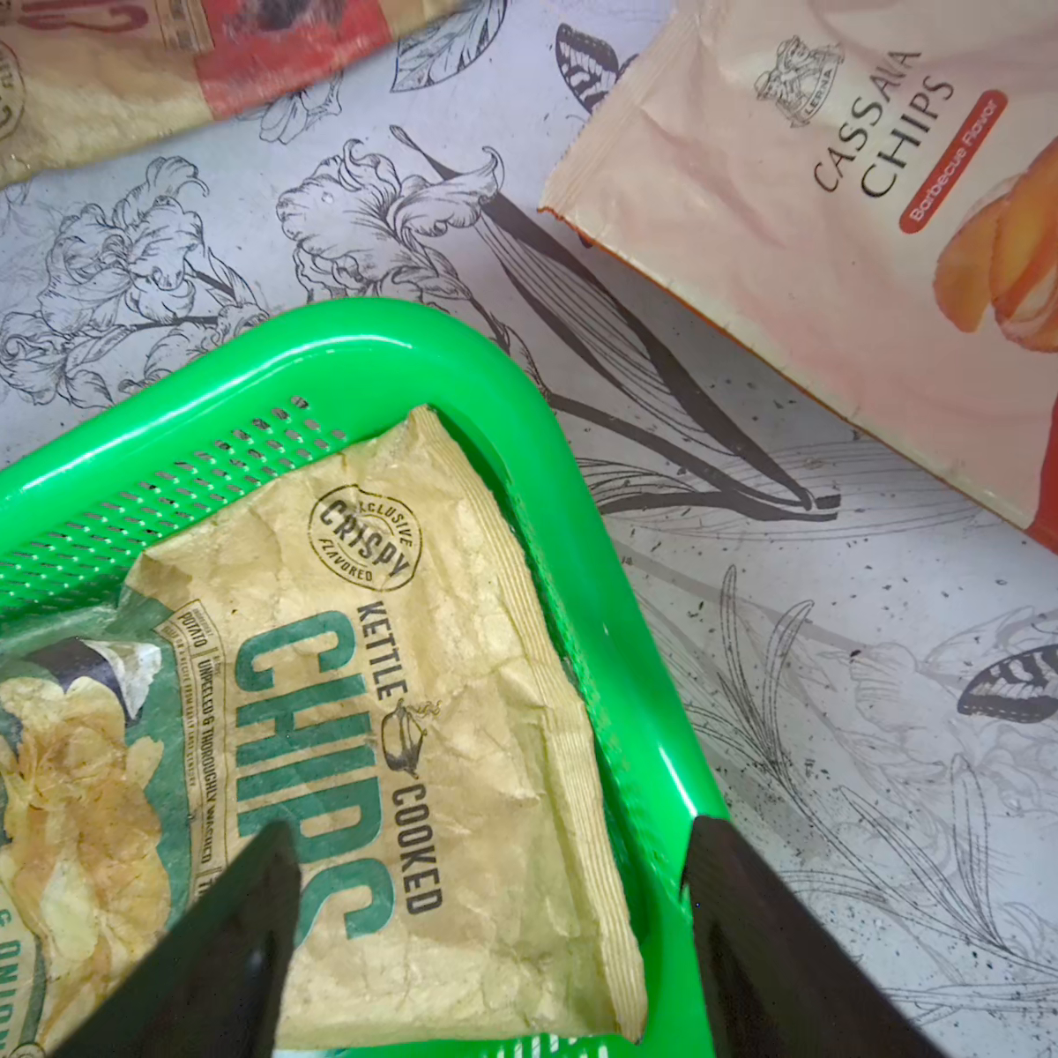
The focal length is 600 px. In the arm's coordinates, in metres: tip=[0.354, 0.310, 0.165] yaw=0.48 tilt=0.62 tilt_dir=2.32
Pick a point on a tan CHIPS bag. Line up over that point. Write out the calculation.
Tan CHIPS bag: pixel (314, 674)
Spot straight below the gripper: (561, 716)
Offset right in the picture ~ -0.100 m
Offset up in the picture ~ 0.010 m
Picture right, in the arm's axes = (cos(yaw), sin(yaw)) = (cos(0.48), sin(0.48)) = (0.887, 0.462)
Picture up, in the arm's axes = (-sin(yaw), cos(yaw)) = (-0.462, 0.887)
Move = offset right * picture right + offset up * picture up = -0.100 * (0.887, 0.462) + 0.010 * (-0.462, 0.887) = (-0.093, -0.037) m
Goal = tip + move = (0.354, 0.310) + (-0.093, -0.037) = (0.261, 0.273) m
Length of the move = sqrt((-0.093)**2 + (-0.037)**2) = 0.100 m
Already lined up (within 0.02 m)? 0.100 >= 0.02, so no
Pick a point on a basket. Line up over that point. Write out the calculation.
Basket: pixel (208, 460)
Spot straight below the gripper: (561, 716)
Offset right in the picture ~ -0.111 m
Offset up in the picture ~ 0.079 m
Picture right, in the arm's axes = (cos(yaw), sin(yaw)) = (cos(0.48), sin(0.48)) = (0.887, 0.462)
Picture up, in the arm's axes = (-sin(yaw), cos(yaw)) = (-0.462, 0.887)
Move = offset right * picture right + offset up * picture up = -0.111 * (0.887, 0.462) + 0.079 * (-0.462, 0.887) = (-0.135, 0.019) m
Goal = tip + move = (0.354, 0.310) + (-0.135, 0.019) = (0.219, 0.329) m
Length of the move = sqrt((-0.135)**2 + 0.019**2) = 0.136 m
Already lined up (within 0.02 m)? 0.136 >= 0.02, so no
